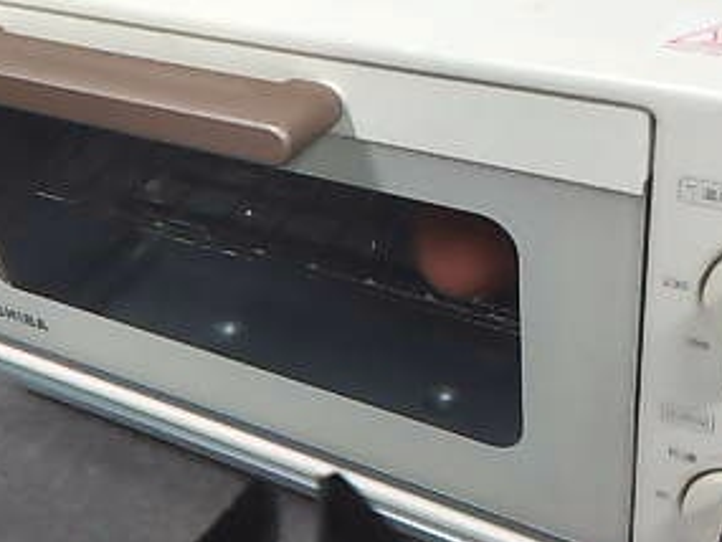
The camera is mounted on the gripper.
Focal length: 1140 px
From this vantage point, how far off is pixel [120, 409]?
45.3 centimeters
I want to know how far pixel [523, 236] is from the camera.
29.5 centimeters
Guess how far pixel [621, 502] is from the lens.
33.8 centimeters
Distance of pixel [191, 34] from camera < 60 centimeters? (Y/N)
Y
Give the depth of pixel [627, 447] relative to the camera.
32.3 centimeters
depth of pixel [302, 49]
29.2 centimeters
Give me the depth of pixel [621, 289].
28.9 centimeters
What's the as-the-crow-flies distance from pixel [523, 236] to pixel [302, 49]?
7.4 centimeters
